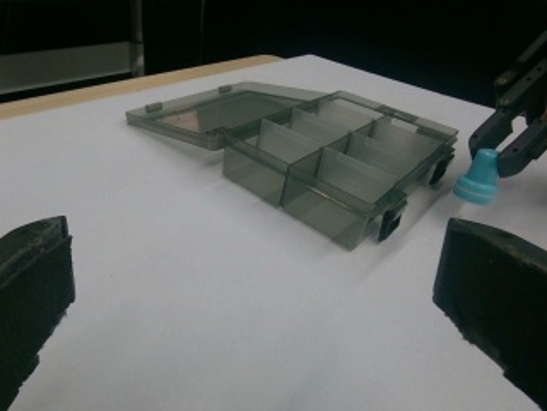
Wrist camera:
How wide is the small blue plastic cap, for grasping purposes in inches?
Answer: roughly 0.9 inches
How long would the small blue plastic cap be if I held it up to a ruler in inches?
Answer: roughly 1.5 inches
